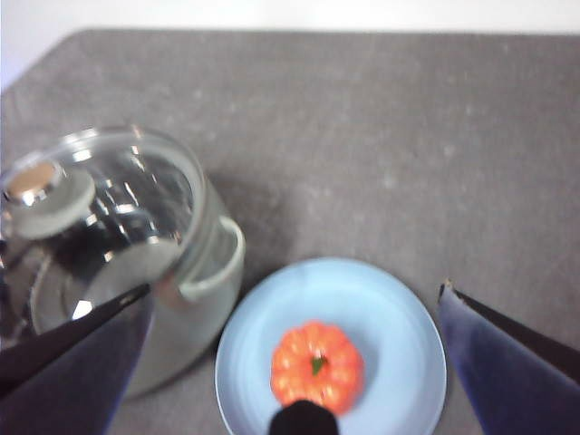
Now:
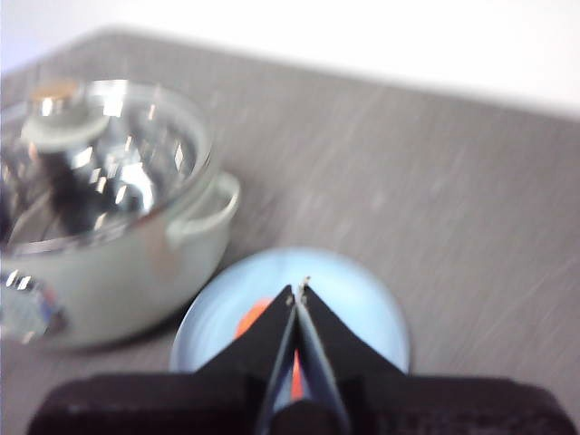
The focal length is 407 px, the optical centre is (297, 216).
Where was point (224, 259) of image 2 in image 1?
[244, 281]
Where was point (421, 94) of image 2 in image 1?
[417, 38]
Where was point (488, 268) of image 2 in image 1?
[516, 239]
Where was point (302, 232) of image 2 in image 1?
[316, 233]
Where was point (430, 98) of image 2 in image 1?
[427, 41]
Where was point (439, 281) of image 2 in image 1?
[466, 263]
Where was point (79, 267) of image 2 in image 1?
hidden
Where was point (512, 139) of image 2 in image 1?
[523, 74]
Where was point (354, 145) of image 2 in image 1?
[354, 118]
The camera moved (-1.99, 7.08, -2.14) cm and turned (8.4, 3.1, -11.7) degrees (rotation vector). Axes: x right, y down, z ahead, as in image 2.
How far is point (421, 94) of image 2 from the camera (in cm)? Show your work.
Same point in image 1: (417, 38)
Lens distortion: small
Without the rotation = (417, 38) rotated by (-8.4, -3.1, 11.7) degrees = (414, 131)
Shift in y = 131 - 94 = 37 px
Pixels from centre = 131 - 216 = -85 px
Depth = (focal length * move down - pixels from centre * move ahead) / shift = (407 * 7.08 - (-85) * (-2.14)) / 37 = (2881.56 - 181.9) / 37 = 2699.66 / 37 = 73.0 cm
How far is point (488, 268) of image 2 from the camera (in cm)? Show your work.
Same point in image 1: (516, 239)
Lens distortion: small
Without the rotation = (516, 239) rotated by (-8.4, -3.1, 11.7) degrees = (479, 340)
Shift in y = 340 - 268 = 72 px
Pixels from centre = 340 - 216 = 124 px
Depth = (focal length * move down - pixels from centre * move ahead) / shift = (407 * 7.08 - 124 * (-2.14)) / 72 = (2881.56 - (-265.36)) / 72 = 3146.92 / 72 = 43.7 cm
